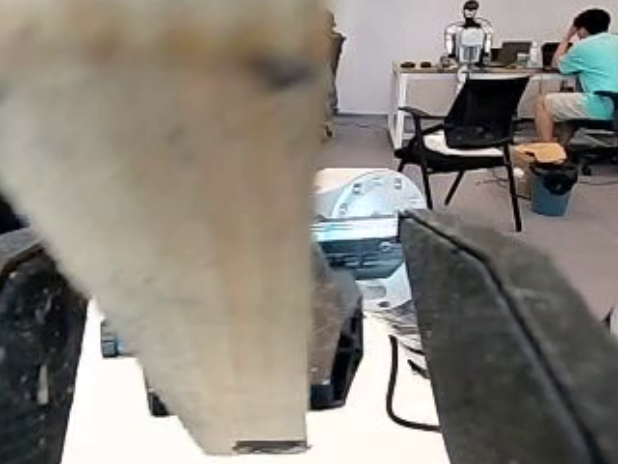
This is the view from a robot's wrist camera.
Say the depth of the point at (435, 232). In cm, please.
It's about 8.5 centimeters away.
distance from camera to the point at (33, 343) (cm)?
Depth: 6.7 centimeters.
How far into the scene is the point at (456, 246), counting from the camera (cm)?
The depth is 7.9 centimeters.
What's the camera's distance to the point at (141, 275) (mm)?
Estimated at 69 millimeters.
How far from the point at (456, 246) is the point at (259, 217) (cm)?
Looks like 3.0 centimeters.
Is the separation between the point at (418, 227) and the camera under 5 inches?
Yes
